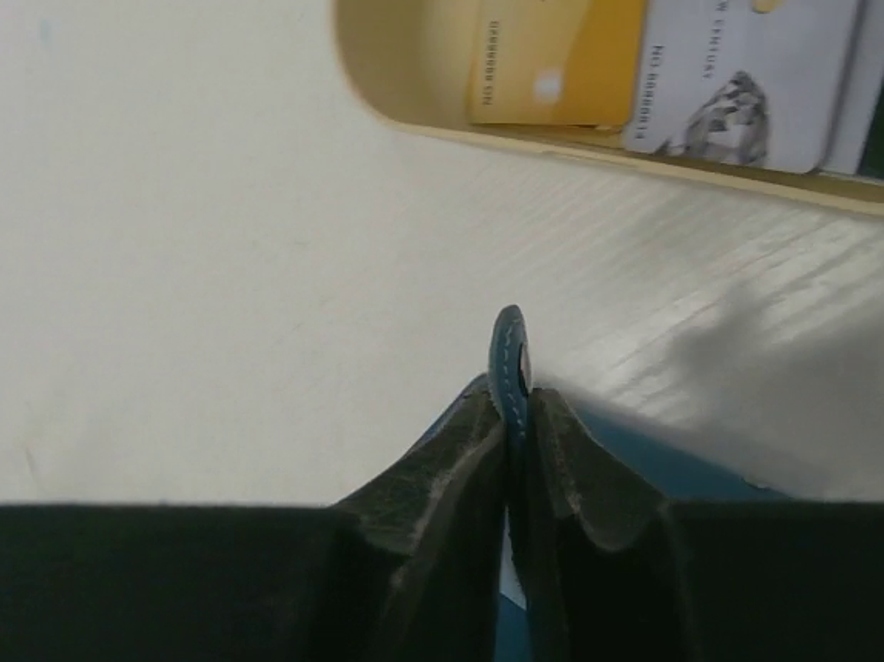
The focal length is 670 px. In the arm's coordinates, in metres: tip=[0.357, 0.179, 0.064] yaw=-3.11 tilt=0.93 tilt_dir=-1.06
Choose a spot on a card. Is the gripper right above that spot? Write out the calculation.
Card: pixel (749, 14)
Spot straight below the gripper: (620, 372)
Error right in the image ≈ 0.038 m
Error up in the image ≈ 0.092 m
Image right, in the arm's axes = (cos(yaw), sin(yaw)) = (cos(-3.11), sin(-3.11)) = (-1.000, -0.032)
Image up, in the arm's axes = (-sin(yaw), cos(yaw)) = (0.032, -1.000)
Move = error right · image right + error up · image up = 0.038 · (-1.000, -0.032) + 0.092 · (0.032, -1.000) = (-0.035, -0.093) m
Target = tip + move = (0.357, 0.179) + (-0.035, -0.093) = (0.322, 0.086) m
Distance to move = √((-0.035)² + (-0.093)²) = 0.099 m
Lined up (within 0.02 m)? 0.099 ≥ 0.02, so no
